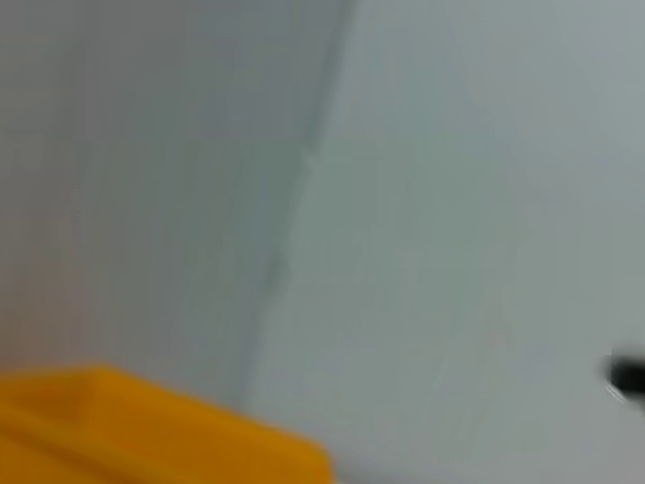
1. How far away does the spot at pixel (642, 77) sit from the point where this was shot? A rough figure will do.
Estimated at 91 cm.
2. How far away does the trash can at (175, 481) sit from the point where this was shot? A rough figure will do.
Estimated at 52 cm.
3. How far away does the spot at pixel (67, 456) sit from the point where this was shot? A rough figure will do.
Estimated at 55 cm.
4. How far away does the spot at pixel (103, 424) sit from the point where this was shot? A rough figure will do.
Estimated at 69 cm.
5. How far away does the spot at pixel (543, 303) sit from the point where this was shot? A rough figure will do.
Estimated at 94 cm.
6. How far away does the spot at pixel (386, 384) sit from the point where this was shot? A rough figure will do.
Estimated at 99 cm.
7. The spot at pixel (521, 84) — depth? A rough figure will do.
It's about 95 cm away.
